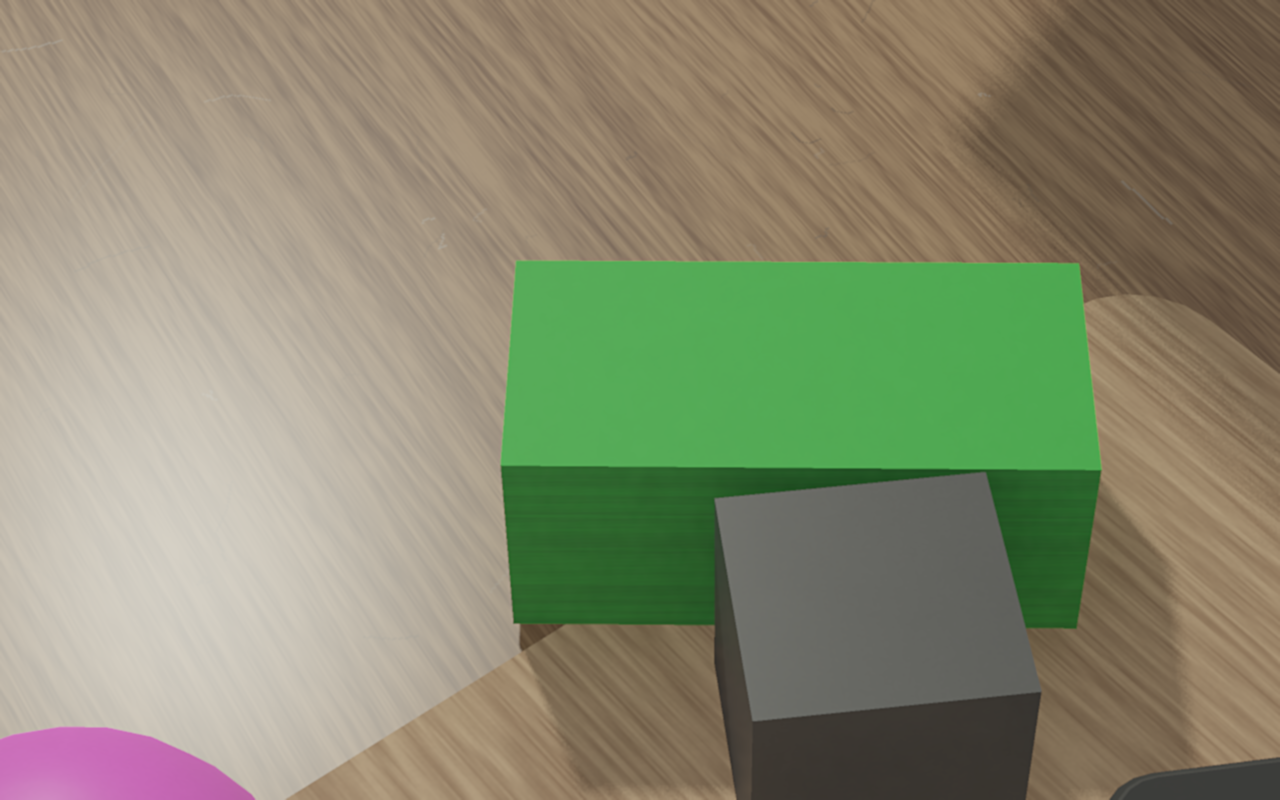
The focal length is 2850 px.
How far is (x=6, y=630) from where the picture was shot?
45.8 cm

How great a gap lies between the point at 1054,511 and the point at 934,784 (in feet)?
0.160

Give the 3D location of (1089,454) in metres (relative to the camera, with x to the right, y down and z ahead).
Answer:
(0.067, 0.008, 0.424)

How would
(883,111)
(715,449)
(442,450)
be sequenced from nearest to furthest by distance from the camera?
(715,449), (442,450), (883,111)

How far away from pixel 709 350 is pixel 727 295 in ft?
0.040

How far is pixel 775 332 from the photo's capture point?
44.2 cm

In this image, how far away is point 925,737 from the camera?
398mm

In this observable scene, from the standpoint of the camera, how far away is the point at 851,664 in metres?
0.397

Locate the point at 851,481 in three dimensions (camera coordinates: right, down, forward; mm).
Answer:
(32, 12, 426)

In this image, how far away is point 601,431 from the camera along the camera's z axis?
0.429 m

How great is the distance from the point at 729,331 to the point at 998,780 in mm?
83

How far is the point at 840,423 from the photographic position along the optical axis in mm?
429

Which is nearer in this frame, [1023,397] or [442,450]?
[1023,397]

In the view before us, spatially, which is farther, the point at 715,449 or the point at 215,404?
the point at 215,404

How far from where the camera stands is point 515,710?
0.442m

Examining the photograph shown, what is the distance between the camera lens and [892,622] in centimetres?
40.2

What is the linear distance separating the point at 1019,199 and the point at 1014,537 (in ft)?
0.343

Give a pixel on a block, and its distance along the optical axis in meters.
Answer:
[782, 411], 0.431 meters
